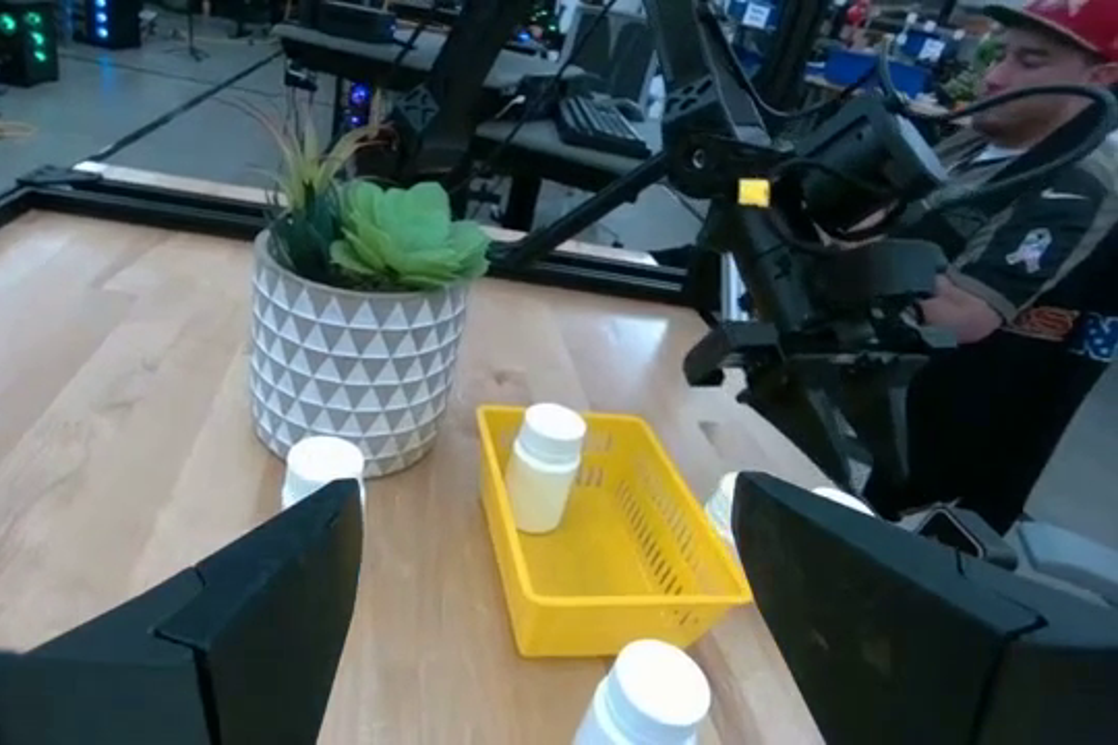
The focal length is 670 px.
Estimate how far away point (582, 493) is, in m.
0.44
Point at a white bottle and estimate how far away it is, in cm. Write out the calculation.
Location: (649, 710)
Endpoints: (595, 692), (711, 692)
Apparent size = 711 − 595 = 116 px
Actual size ≈ 4.3 cm
Depth = focal length × actual size / apparent size = 670 × 4.3 / 116 = 24.8 cm
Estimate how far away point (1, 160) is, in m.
2.81
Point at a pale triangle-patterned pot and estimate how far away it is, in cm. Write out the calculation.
Location: (355, 350)
Endpoints: (254, 340), (451, 386)
Apparent size = √((451 − 254)² + (386 − 340)²) = 202 px
Actual size ≈ 12.2 cm
Depth = focal length × actual size / apparent size = 670 × 12.2 / 202 = 40.5 cm
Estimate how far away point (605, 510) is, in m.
0.44
